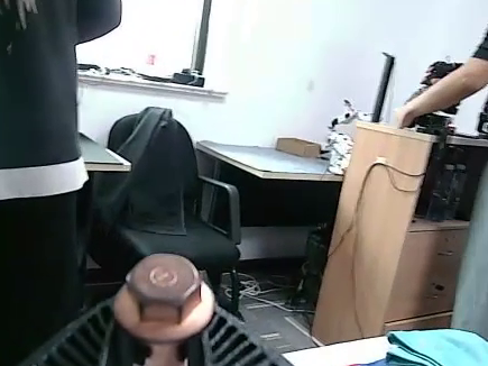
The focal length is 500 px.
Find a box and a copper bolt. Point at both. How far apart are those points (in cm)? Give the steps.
Box: at (294, 146), depth ≈ 224.7 cm
Copper bolt: at (165, 304), depth ≈ 11.3 cm
Difference in the image plane ≈ 59.0 cm
Depth difference = 224.7 - 11.3 = 213.4 cm
Straight-line distance = √(difference in the image plane² + depth difference²) = √(59.0² + 213.4²) = 221.4 cm
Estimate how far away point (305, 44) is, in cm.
222.1
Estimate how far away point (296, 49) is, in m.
2.210
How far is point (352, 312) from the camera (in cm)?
186.7
